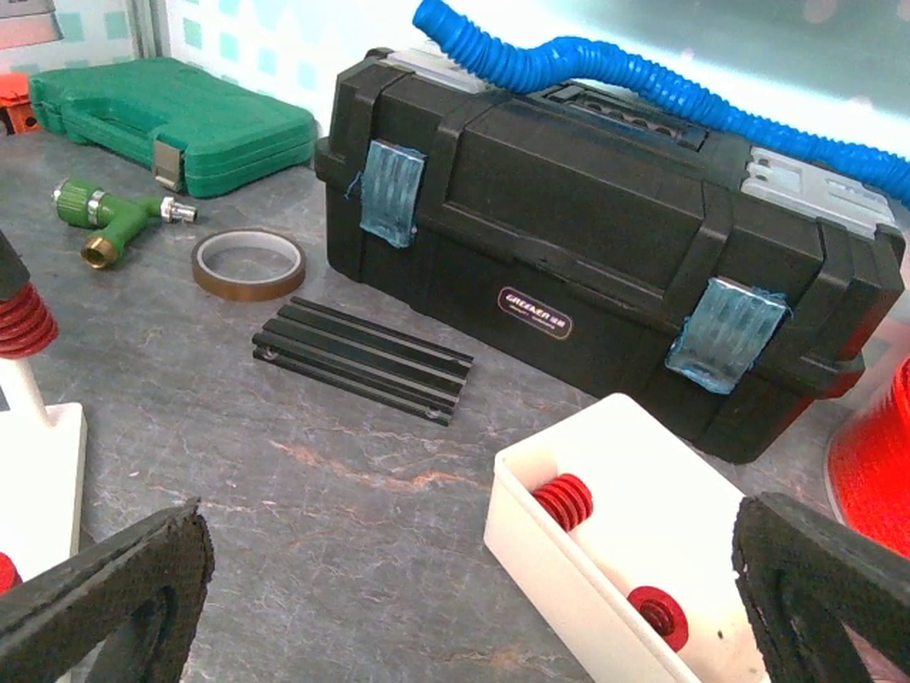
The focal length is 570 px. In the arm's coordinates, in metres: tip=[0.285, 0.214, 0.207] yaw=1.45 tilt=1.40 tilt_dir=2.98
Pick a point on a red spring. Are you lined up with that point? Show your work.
Red spring: at (566, 498)
Where the gripper would land if lowered vertically: below the image
Error right in the image ≈ 0.103 m
Error up in the image ≈ 0.152 m
Image right, in the arm's axes = (cos(yaw), sin(yaw)) = (cos(1.45), sin(1.45)) = (0.121, 0.993)
Image up, in the arm's axes = (-sin(yaw), cos(yaw)) = (-0.993, 0.121)
Move = error right × image right + error up × image up = 0.103 × (0.121, 0.993) + 0.152 × (-0.993, 0.121) = (-0.138, 0.121) m
Target = tip + move = (0.285, 0.214) + (-0.138, 0.121) = (0.147, 0.335) m
Distance to move = √((-0.138)² + 0.121²) = 0.184 m
Lined up (within 0.02 m)? 0.184 ≥ 0.02, so no
